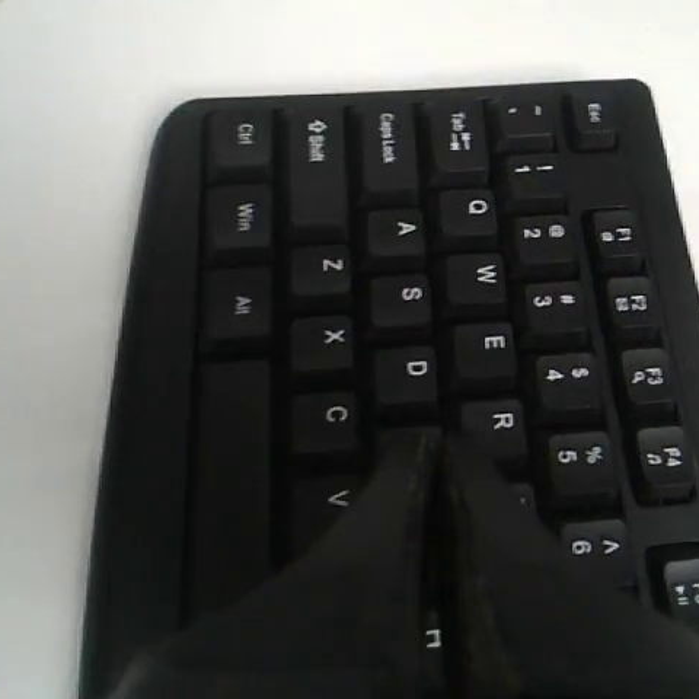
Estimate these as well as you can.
Fingertips to the keyboard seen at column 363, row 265, what's the distance? -> 8cm
Fingertips to the key seen at column 318, row 211, what's the distance? -> 9cm
